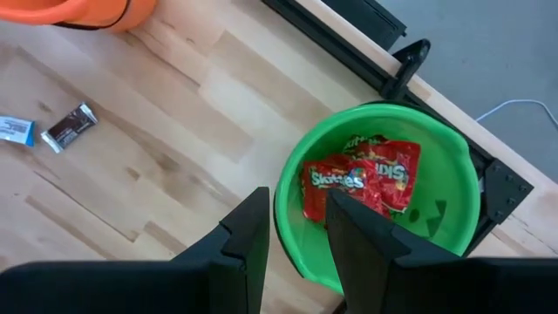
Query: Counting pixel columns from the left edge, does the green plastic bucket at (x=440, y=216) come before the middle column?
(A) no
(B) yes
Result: (A) no
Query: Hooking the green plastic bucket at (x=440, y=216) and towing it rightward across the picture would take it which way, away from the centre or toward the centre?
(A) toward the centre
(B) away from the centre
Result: (B) away from the centre
